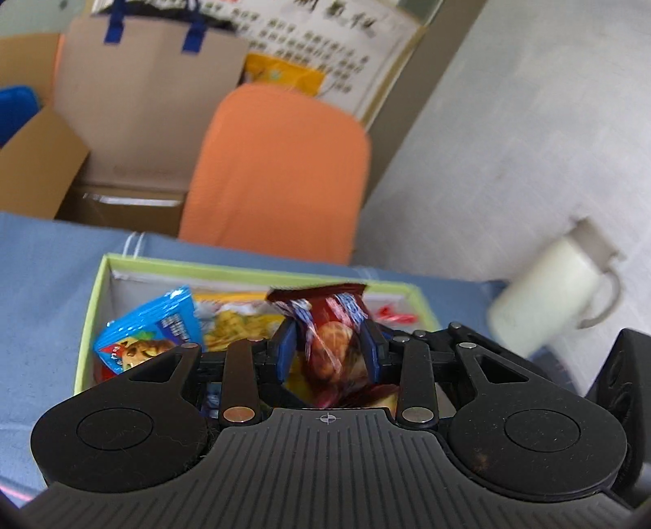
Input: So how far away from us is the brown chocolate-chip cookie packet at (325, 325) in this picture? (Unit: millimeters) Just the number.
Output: 149
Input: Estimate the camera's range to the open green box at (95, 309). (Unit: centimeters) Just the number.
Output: 13.9
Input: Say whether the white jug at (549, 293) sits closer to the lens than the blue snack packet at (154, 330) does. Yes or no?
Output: no
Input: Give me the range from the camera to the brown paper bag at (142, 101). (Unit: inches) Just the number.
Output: 18.7
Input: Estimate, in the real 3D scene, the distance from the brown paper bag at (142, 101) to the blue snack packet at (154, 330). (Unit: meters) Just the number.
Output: 0.567
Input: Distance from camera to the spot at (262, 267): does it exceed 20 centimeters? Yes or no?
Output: yes
